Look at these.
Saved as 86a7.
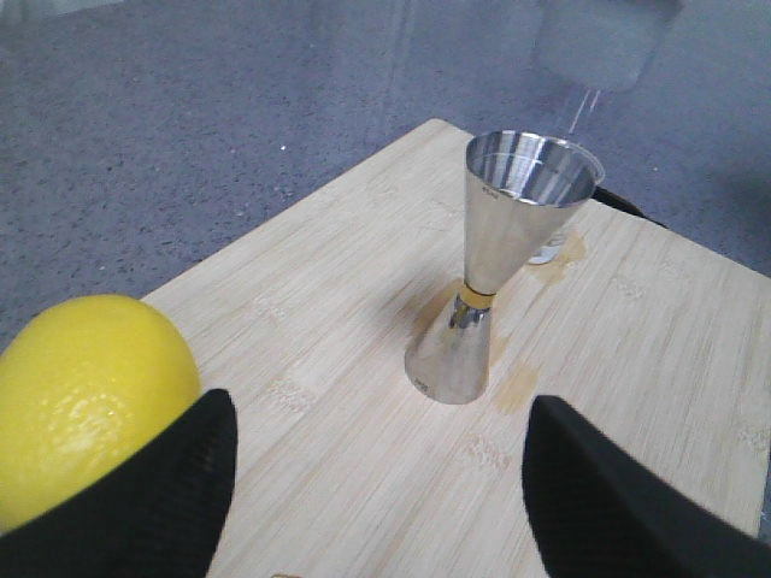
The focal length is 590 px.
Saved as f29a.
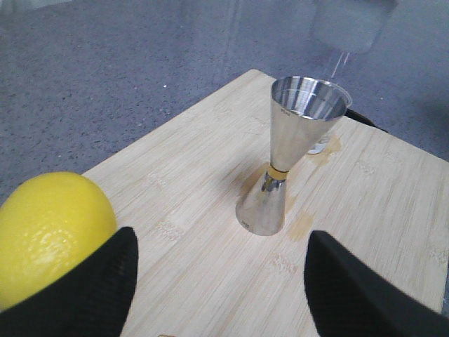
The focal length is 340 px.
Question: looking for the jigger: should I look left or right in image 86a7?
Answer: Right

